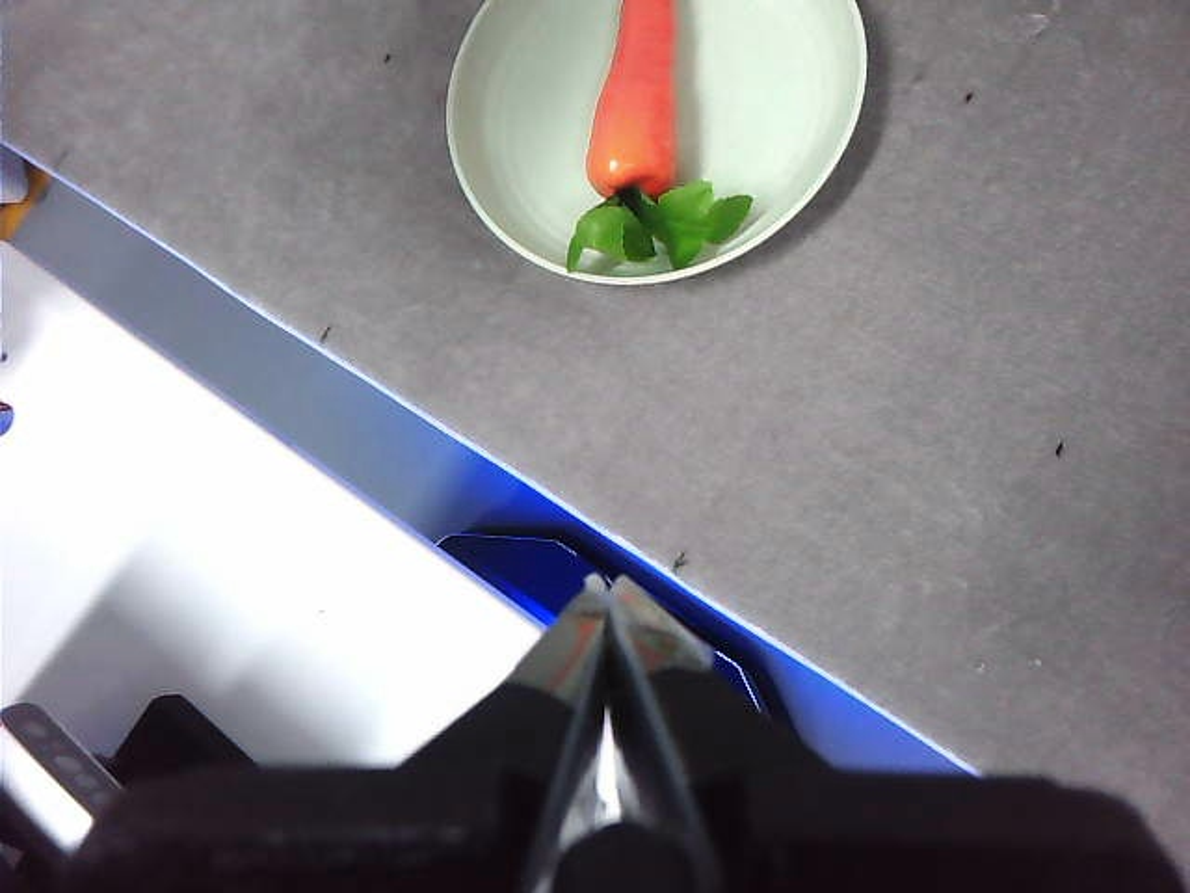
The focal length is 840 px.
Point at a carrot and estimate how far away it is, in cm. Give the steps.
Location: (634, 131)
Edges: (599, 98), (674, 98)
Size in pixels = 674 - 599 = 75 px
Real size ≈ 3.4 cm
Depth = focal length * real size / size in pixels = 840 * 3.4 / 75 = 38.1 cm
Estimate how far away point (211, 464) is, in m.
0.447
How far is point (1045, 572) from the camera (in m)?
0.336
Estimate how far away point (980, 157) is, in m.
0.374
